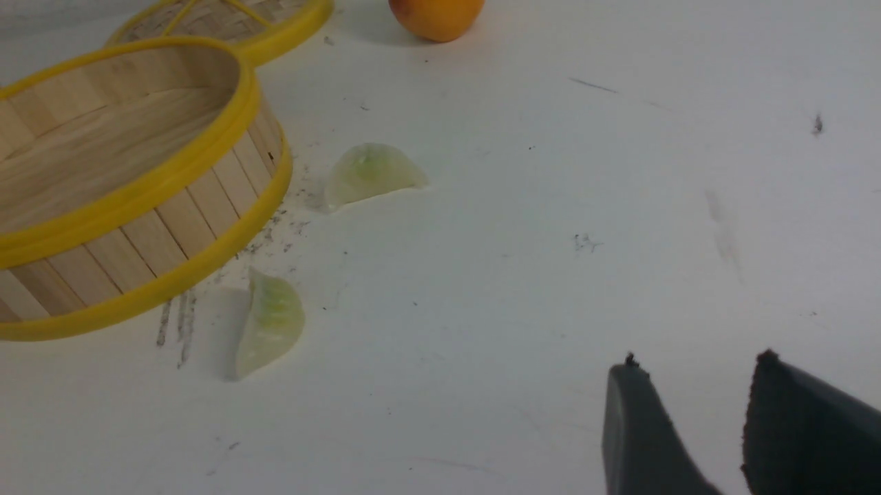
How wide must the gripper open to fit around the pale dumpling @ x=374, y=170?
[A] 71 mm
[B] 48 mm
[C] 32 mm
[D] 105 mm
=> C
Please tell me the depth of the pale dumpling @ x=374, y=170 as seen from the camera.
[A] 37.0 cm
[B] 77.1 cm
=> A
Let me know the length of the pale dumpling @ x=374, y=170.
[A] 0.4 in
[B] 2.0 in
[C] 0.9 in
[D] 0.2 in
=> B
